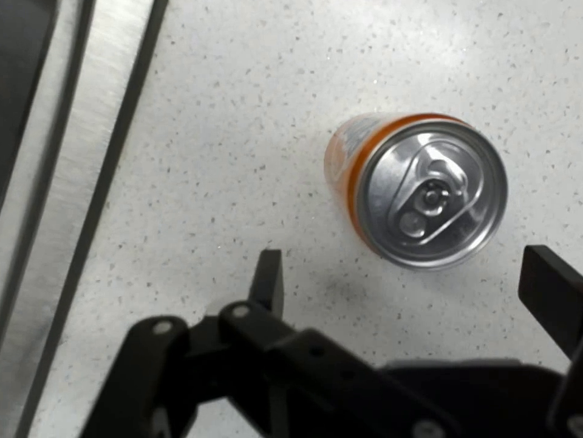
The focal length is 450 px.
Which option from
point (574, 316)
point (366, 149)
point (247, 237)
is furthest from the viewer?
point (247, 237)

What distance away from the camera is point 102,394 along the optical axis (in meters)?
0.090

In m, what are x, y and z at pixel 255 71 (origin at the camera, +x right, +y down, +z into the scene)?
(-0.020, -0.082, 0.250)

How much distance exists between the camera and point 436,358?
30.0cm

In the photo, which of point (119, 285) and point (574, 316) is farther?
point (119, 285)

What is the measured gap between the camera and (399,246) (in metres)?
0.155

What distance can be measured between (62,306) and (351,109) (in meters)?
0.200

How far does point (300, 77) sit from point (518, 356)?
0.236 metres

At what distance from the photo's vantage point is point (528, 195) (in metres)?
0.273

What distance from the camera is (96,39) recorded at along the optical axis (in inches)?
9.21

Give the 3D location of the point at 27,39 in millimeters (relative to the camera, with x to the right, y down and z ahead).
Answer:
(-135, -92, 237)

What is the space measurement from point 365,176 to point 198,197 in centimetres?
13.9

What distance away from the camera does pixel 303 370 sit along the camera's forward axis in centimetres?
8.7

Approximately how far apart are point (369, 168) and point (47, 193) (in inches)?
7.21

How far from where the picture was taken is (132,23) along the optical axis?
0.767 ft

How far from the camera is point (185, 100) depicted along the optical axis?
0.251 metres

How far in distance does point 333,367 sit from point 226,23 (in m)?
0.211

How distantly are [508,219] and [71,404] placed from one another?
29.8 centimetres

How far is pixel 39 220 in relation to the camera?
0.248 meters

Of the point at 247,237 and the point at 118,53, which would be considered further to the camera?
the point at 247,237

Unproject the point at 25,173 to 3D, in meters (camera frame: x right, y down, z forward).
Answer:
(-0.140, -0.024, 0.245)

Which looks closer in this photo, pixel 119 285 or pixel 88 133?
pixel 88 133

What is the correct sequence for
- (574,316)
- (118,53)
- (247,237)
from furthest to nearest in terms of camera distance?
1. (247,237)
2. (118,53)
3. (574,316)
